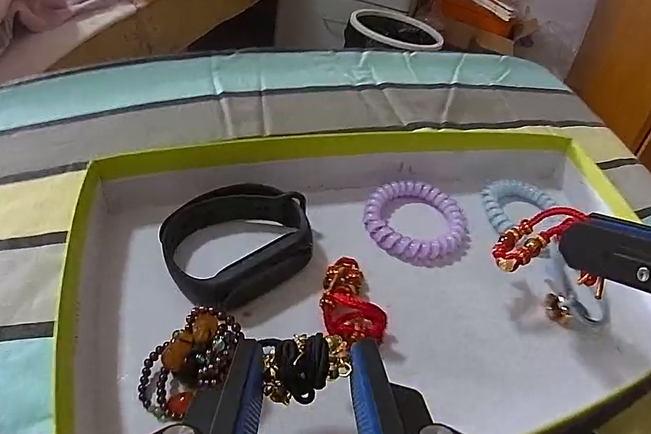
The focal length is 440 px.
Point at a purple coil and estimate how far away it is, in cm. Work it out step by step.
Position in the image: (412, 251)
Endpoints: (368, 198), (462, 245)
Apparent size = sqrt((462 - 368)**2 + (245 - 198)**2) = 105 px
True size ~ 5.1 cm
Depth = focal length * true size / apparent size = 440 * 5.1 / 105 = 21.4 cm
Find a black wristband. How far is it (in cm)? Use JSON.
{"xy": [268, 267], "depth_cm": 17.3}
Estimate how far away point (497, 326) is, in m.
0.18
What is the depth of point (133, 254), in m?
0.19
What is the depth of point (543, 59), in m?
1.40
